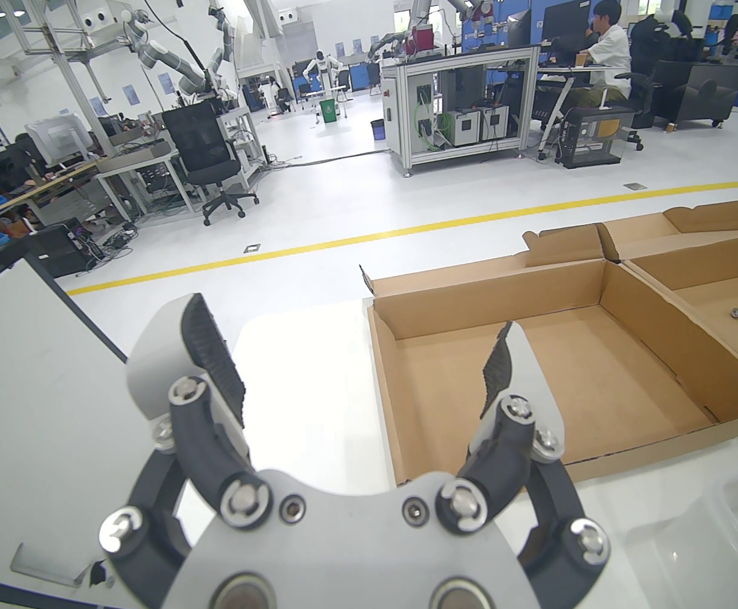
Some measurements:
Estimate the distance from the camera to the green bin located at (x=329, y=111).

5.47 m.

Can you estimate how far point (x=469, y=249) is from the black office chair located at (x=207, y=156)?

2.74 m.

Along the camera's depth axis, how much farther is the metal-framed equipment rack located at (x=460, y=111) than point (x=469, y=249)?

1.01 m.

If you stretched a string from the green bin located at (x=329, y=111) straight to the metal-framed equipment rack located at (x=460, y=111), how long would it be?

3.55 m.

